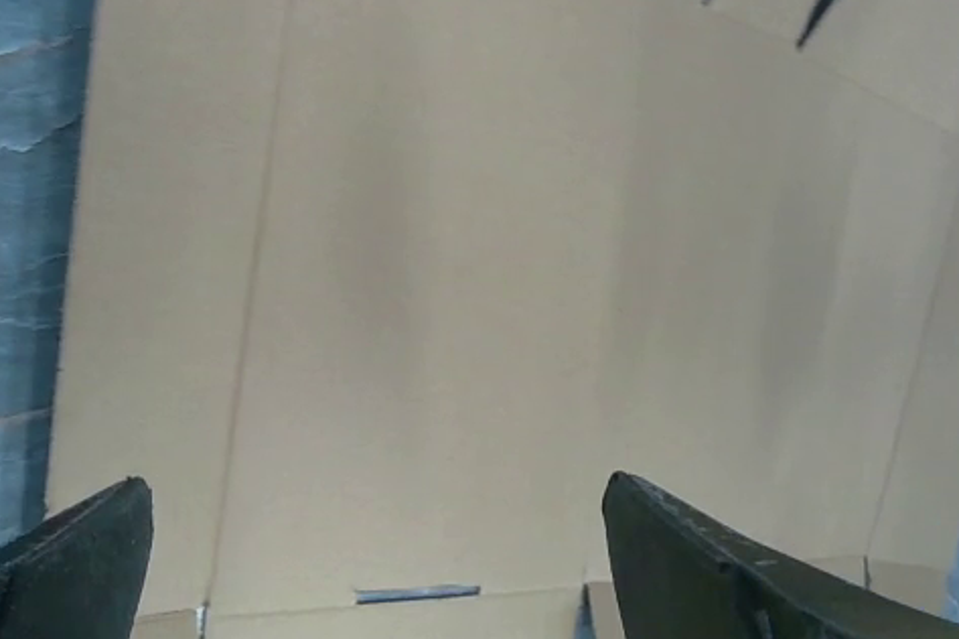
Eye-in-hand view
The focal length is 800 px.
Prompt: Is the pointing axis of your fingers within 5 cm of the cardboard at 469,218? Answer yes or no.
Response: no

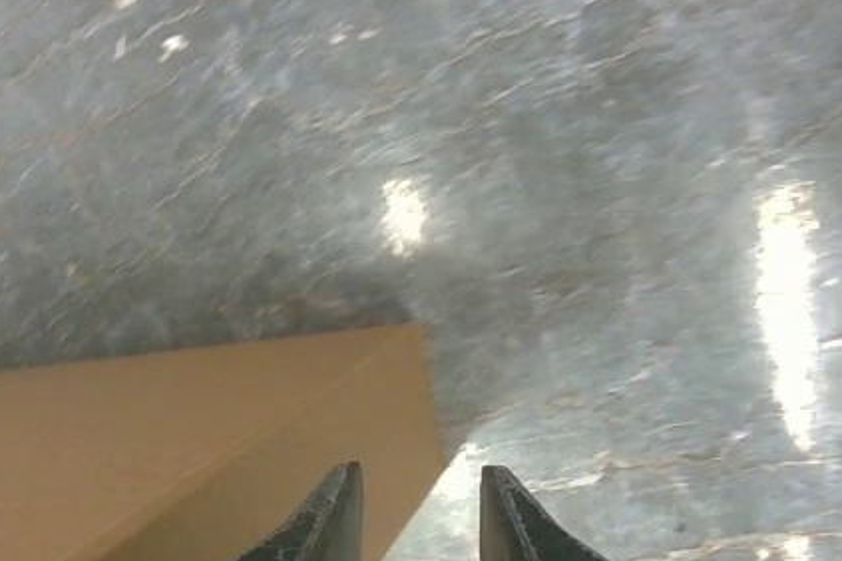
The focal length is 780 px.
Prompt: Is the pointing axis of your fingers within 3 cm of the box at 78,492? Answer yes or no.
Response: no

